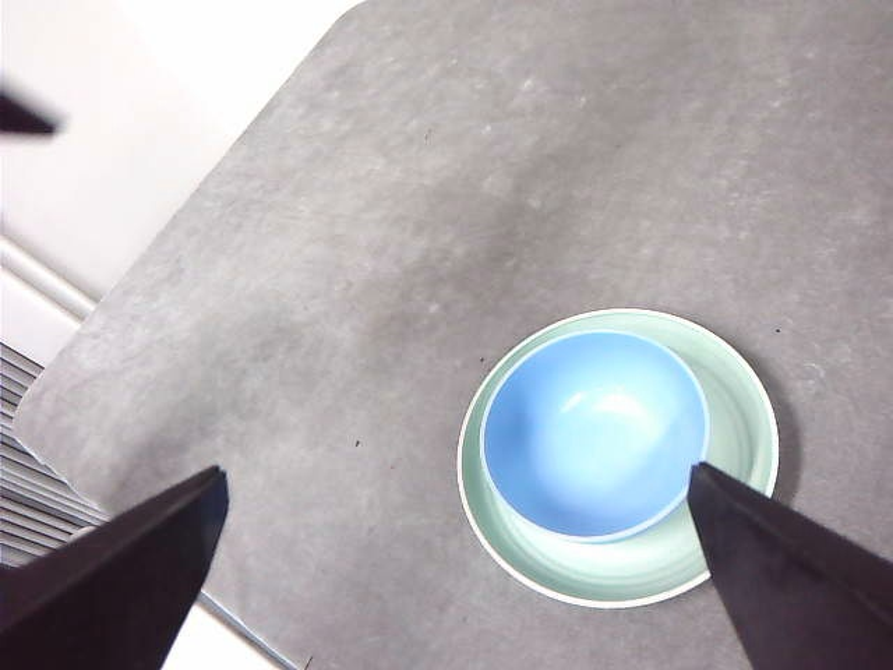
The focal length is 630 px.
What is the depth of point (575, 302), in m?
0.494
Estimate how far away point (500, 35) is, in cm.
75.2
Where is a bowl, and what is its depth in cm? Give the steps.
Pixel: (592, 433)
Edges: (546, 529), (642, 336)
Span in pixels = √((642 - 546)² + (529 - 336)²) = 216 px
Real span ≈ 13.3 cm
Distance from the camera = focal length · real span / span in pixels = 630 · 13.3 / 216 = 38.8 cm
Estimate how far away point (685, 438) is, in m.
0.385
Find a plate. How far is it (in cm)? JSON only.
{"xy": [731, 390], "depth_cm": 39.4}
